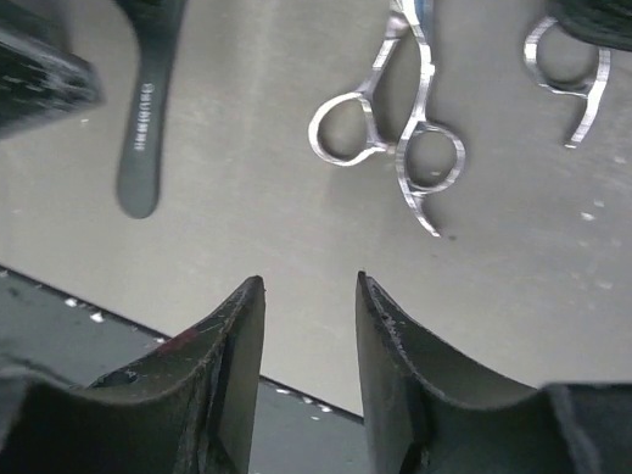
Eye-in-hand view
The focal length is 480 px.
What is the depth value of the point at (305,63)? Somewhere near 6.8 in.
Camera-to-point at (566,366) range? 7.6 in or so.
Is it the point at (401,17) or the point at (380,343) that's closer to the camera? It looks like the point at (380,343) is nearer.
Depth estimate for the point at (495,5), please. 5.8 in, roughly.
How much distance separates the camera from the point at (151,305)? Maybe 9.8 in.
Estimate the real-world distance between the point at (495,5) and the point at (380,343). approx 4.6 in
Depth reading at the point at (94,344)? Roughly 10.7 in from the viewpoint.
